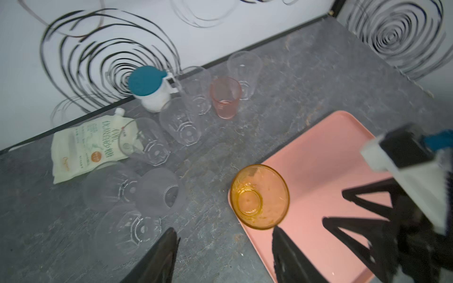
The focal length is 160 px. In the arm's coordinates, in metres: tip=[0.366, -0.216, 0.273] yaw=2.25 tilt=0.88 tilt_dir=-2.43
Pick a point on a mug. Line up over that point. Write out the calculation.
Mug: at (152, 90)
Spot straight below the gripper: (227, 224)
Offset right in the picture: about -0.176 m
Offset up in the picture: about 0.272 m
Picture right, in the arm's axes = (cos(yaw), sin(yaw)) = (cos(2.25), sin(2.25)) = (-0.628, 0.778)
Picture up, in the arm's axes = (-sin(yaw), cos(yaw)) = (-0.778, -0.628)
Move = offset right * picture right + offset up * picture up = -0.176 * (-0.628, 0.778) + 0.272 * (-0.778, -0.628) = (-0.101, -0.308) m
Target = tip + move = (0.366, -0.216) + (-0.101, -0.308) = (0.265, -0.524) m
Distance to move = sqrt((-0.101)^2 + (-0.308)^2) = 0.324 m
Lined up before moving (within 0.02 m)? 0.324 >= 0.02, so no
